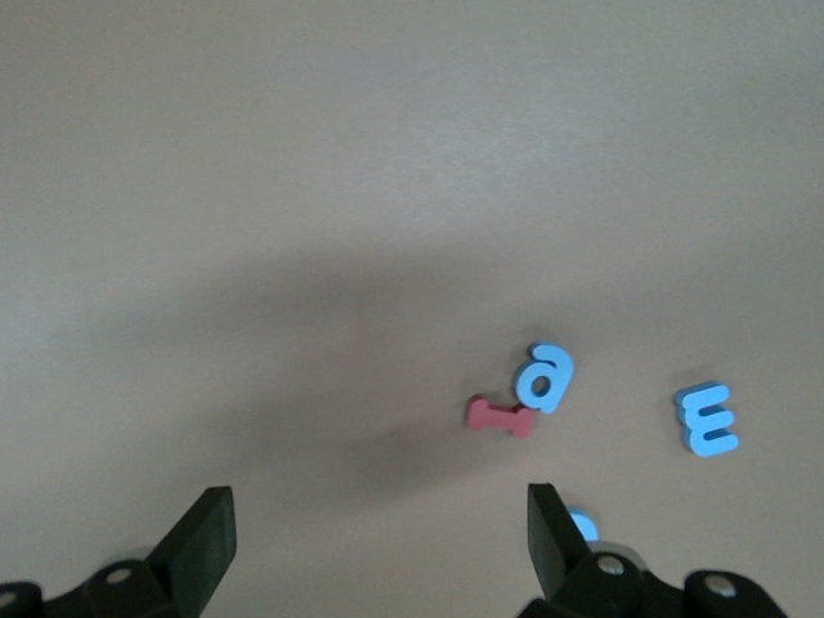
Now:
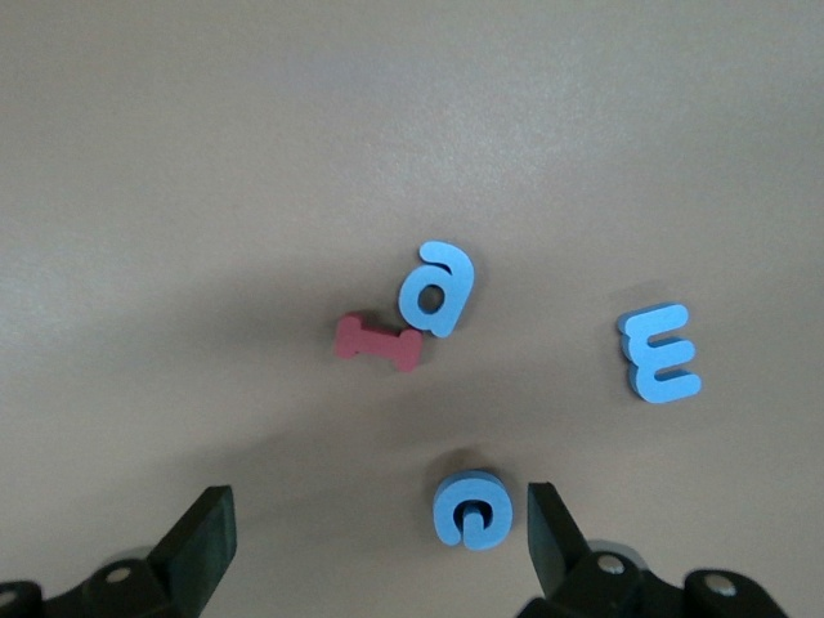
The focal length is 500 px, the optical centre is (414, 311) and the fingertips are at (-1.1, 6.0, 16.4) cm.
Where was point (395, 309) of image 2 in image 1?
[513, 393]
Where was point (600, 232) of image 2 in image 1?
[664, 328]
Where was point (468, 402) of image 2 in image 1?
[563, 457]
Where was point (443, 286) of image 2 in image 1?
[550, 377]
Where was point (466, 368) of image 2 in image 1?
[563, 433]
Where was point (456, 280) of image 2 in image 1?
[559, 372]
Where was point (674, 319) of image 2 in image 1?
[719, 396]
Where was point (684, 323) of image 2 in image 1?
[726, 398]
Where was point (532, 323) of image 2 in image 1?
[612, 399]
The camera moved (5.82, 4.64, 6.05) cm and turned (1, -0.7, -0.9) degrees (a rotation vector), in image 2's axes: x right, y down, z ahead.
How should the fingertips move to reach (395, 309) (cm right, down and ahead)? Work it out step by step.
Same point in image 1: (513, 393)
Lens distortion: small
With the camera's turn undone = (513, 393) rotated by (-1, 0.7, 0.9) degrees = (518, 404)
Disparity in x = 518 - 395 = 123 px
Pixels from centre = 518 - 414 = 104 px
Depth = (focal length * move right - pixels from centre * move ahead) / disparity = (500 * 5.82 - 104 * 6.05) / 123 = (2910 - 629.2) / 123 = 2280.8 / 123 = 18.5 cm
Right of the camera = (x - centre x) * depth / focal length = (395 - 414) * 18.5 / 500 = -0.7 cm
Down from the camera = (y - centre y) * depth / focal length = (309 - 311) * 18.5 / 500 = -0.1 cm
From the fingertips = (right, down, depth) - fingertips = (-0.7, -0.1, 18.5) - (-1.1, 6.0, 16.4) = (0.4, -6.1, 2.1) cm
If I closed now, would that point be between the fingertips? no
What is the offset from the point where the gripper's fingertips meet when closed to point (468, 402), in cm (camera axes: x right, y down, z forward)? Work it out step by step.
Same point in image 1: (563, 457)
Lens distortion: small
With the camera's turn undone = (563, 457) rotated by (-1, 0.7, 0.9) degrees = (568, 469)
Disparity in x = 568 - 468 = 100 px
Pixels from centre = 568 - 414 = 154 px
Depth = (focal length * move right - pixels from centre * move ahead) / disparity = (500 * 5.82 - 154 * 6.05) / 100 = (2910 - 931.7) / 100 = 1978.3 / 100 = 19.8 cm
Right of the camera = (x - centre x) * depth / focal length = (468 - 414) * 19.8 / 500 = 2.1 cm
Down from the camera = (y - centre y) * depth / focal length = (402 - 311) * 19.8 / 500 = 3.6 cm
From the fingertips = (right, down, depth) - fingertips = (2.1, 3.6, 19.8) - (-1.1, 6.0, 16.4) = (3.2, -2.4, 3.4) cm
If I closed now, would that point be between the fingertips? no
